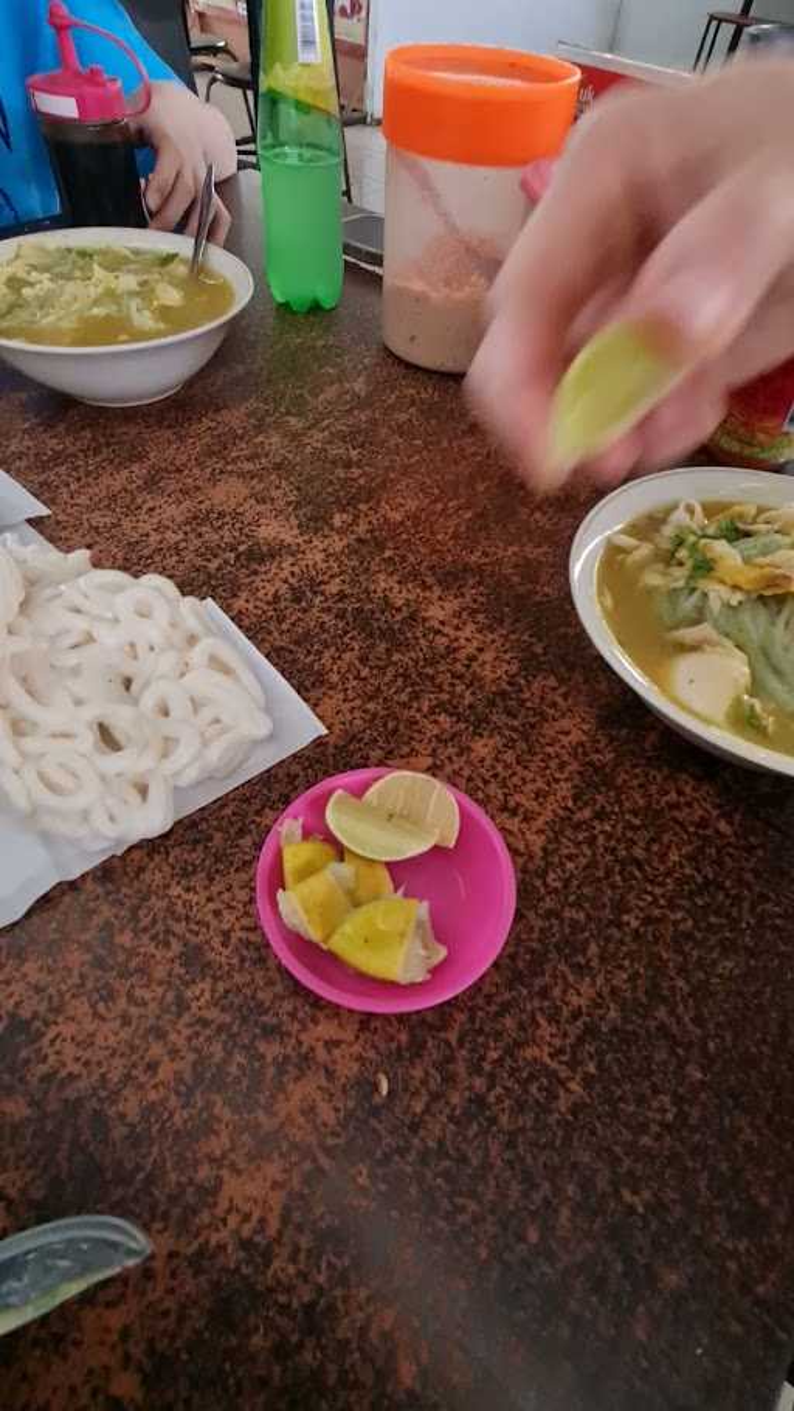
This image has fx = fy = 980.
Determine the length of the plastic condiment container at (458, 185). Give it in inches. 7.3
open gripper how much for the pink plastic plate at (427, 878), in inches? 3.6
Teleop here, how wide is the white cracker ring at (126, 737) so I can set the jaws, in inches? 1.4
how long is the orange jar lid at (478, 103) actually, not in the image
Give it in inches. 4.1
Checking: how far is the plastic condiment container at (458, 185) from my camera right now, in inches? 21.8
